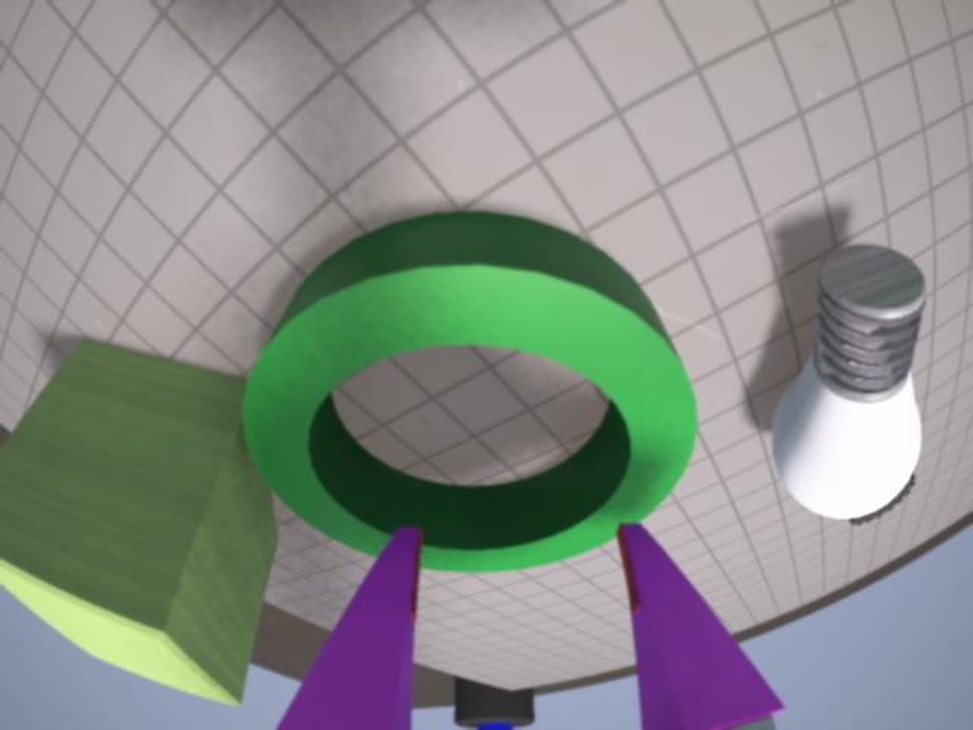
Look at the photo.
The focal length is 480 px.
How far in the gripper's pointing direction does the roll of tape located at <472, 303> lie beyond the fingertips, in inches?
Around 0.3 inches.
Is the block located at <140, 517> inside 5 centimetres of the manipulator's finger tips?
No.
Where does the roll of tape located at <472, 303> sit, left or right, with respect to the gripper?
Left.
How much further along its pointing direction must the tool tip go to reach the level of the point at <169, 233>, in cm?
Around 3.1 centimetres.
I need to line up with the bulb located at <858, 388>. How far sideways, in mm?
73 millimetres to the right.
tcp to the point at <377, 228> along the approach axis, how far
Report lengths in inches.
Around 1.2 inches.
